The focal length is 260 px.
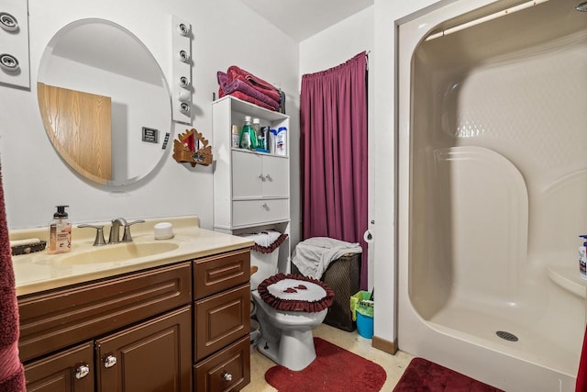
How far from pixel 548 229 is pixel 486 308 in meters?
0.65

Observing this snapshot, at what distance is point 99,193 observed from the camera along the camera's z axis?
1.28 m

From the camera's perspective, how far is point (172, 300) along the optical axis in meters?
0.99

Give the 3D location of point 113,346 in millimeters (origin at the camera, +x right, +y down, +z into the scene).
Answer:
(-582, 486, 843)

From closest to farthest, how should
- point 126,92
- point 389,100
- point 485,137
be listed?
point 126,92 < point 389,100 < point 485,137

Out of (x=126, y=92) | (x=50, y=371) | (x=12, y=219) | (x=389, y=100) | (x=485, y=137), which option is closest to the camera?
(x=50, y=371)

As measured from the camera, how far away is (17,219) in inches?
42.0

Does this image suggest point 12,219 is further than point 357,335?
No

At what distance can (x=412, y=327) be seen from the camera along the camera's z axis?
1.58 m

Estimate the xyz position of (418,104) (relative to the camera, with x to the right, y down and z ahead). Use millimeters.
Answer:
(827, -606, 1723)

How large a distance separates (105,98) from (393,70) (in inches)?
62.3

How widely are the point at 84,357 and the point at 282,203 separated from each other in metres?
1.42

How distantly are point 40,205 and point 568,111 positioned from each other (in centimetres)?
286

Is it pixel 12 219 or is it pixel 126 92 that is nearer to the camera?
pixel 12 219

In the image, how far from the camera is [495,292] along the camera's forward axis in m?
1.80

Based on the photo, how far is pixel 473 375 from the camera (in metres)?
1.37

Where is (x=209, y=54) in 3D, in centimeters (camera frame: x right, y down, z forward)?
(-55, -93, 171)

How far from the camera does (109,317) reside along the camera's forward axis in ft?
2.74

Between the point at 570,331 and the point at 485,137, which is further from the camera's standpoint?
the point at 485,137

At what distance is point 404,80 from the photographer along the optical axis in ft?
5.18

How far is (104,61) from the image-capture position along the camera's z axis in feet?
4.21

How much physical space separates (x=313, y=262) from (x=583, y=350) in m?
1.40

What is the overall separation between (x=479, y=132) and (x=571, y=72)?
0.54m
